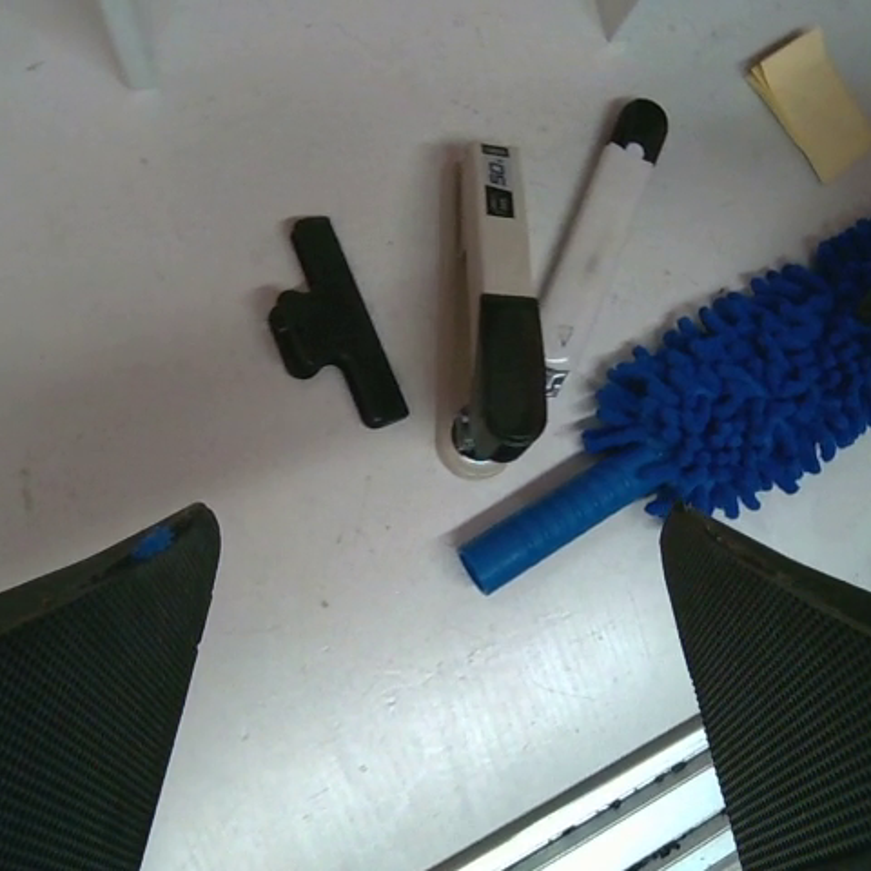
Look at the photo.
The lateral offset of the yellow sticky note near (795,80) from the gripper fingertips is 0.198 meters right.
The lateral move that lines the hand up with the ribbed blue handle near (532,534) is 0.040 meters right.
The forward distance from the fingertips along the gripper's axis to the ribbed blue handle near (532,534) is 0.085 meters.
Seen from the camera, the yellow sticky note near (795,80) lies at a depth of 0.396 meters.
